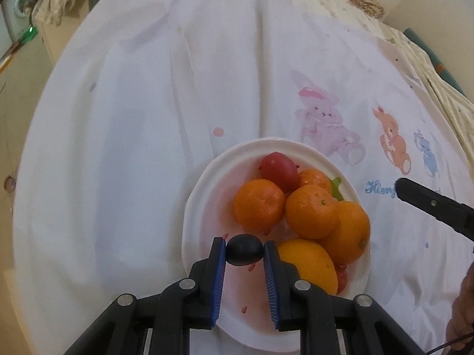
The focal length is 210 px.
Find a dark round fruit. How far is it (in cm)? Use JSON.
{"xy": [245, 250], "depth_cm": 11.6}
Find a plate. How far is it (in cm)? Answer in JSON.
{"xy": [245, 315], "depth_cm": 14.4}
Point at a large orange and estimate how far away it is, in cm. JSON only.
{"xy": [310, 207], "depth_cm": 14.6}
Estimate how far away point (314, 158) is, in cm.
20.9
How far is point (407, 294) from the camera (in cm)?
20.6
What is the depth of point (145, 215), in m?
0.14
